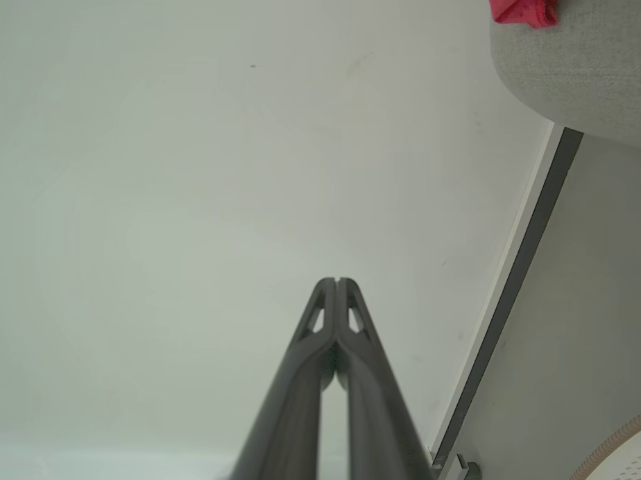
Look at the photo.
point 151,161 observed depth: 61.4 centimetres
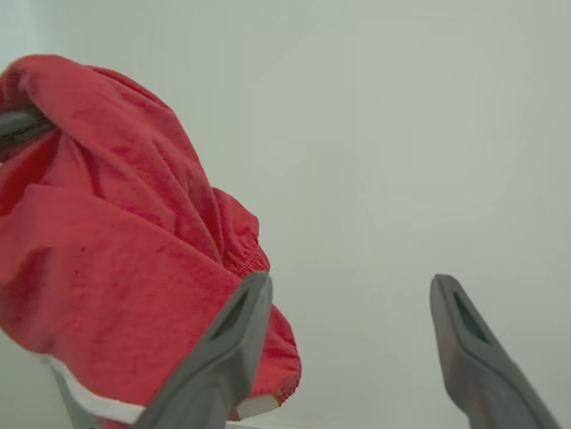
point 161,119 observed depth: 22.6 centimetres
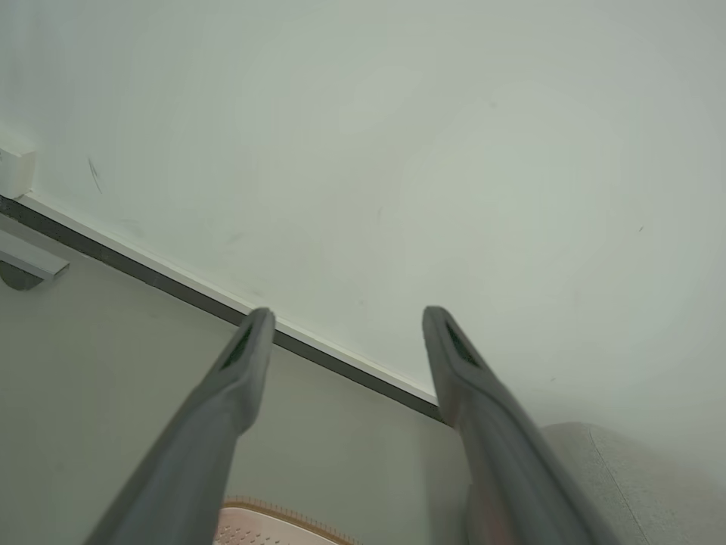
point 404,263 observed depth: 70.8 centimetres
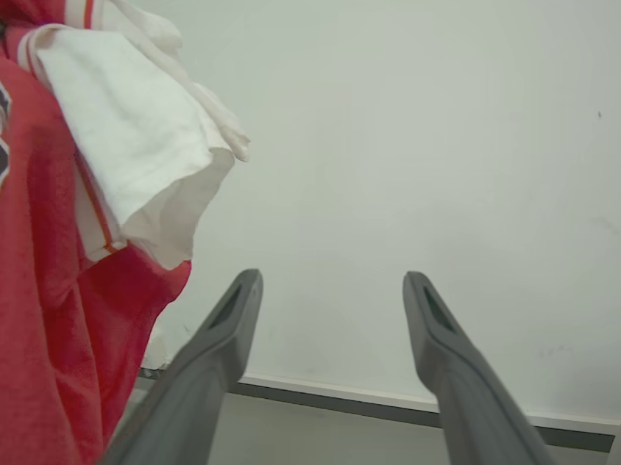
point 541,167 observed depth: 52.3 centimetres
